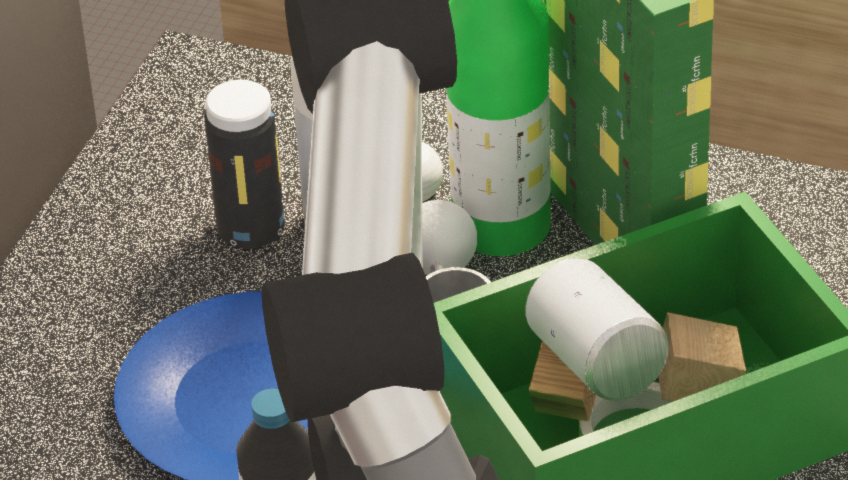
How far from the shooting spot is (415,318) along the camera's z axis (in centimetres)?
174.3

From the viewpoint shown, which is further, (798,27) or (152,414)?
(798,27)

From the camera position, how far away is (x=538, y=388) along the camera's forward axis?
2.42 meters

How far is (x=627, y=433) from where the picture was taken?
91.05 inches

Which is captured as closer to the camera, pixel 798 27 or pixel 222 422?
pixel 222 422

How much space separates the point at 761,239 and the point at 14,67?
30.15 inches

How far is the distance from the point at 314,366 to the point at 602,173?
88.0cm

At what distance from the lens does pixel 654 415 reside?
2324 millimetres

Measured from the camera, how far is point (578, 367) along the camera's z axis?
2.35 m

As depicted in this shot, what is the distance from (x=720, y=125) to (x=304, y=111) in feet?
1.73

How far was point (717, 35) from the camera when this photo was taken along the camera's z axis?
9.334 feet

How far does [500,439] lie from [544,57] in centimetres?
36.1

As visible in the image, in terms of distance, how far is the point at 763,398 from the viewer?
2362 mm

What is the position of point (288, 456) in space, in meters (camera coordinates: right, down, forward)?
(-0.103, 0.165, 2.296)

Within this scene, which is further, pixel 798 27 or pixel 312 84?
pixel 798 27

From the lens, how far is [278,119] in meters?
2.79

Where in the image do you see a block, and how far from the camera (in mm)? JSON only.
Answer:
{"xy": [559, 388], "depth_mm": 2420}

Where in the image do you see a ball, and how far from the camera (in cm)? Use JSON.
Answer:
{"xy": [447, 235], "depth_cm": 258.2}

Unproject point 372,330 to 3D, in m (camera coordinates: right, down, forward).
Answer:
(-0.030, 0.052, 1.739)
